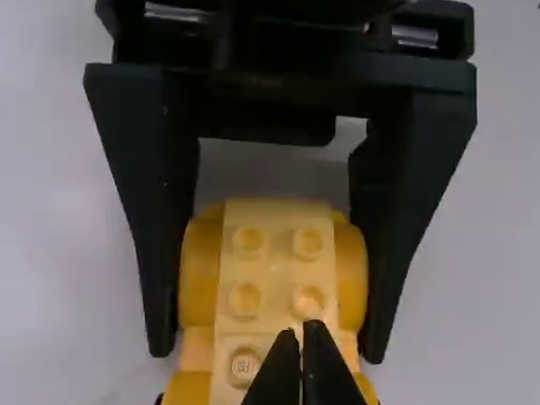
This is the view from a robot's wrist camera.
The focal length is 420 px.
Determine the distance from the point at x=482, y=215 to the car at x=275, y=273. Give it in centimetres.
Estimated: 10.5 cm.
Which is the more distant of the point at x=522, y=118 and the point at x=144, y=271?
The point at x=522, y=118 is the more distant one.
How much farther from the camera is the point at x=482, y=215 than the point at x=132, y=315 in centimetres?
Around 3.0 cm, I think.
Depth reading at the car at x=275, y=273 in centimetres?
It's 11.3 cm away.
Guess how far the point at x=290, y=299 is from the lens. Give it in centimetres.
11.0 cm or so.
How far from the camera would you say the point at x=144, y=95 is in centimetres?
It's roughly 9.7 cm from the lens.
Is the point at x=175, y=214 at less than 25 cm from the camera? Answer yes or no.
yes
